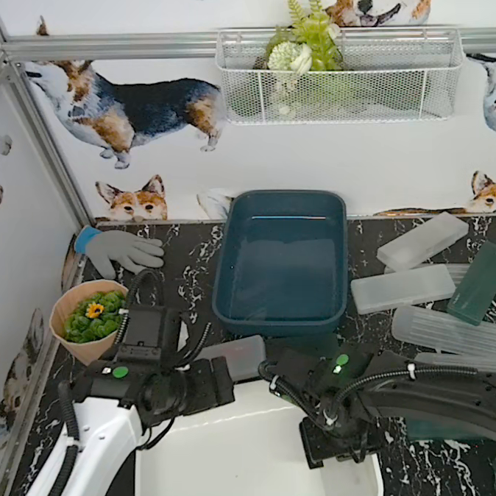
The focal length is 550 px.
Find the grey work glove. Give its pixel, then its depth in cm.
(109, 249), 118.5 cm
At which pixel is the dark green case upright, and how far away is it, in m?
(483, 286), 1.078 m
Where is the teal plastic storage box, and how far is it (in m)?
(281, 261), 1.159 m
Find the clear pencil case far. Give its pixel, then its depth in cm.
(406, 248), 113.9 cm
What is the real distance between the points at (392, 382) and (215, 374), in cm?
28.4
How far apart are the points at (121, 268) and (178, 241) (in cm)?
13.3
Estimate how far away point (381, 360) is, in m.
0.620
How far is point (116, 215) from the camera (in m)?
1.271
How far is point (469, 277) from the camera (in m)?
1.090
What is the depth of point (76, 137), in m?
1.106
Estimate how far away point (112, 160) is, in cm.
115.1
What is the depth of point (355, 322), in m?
1.066
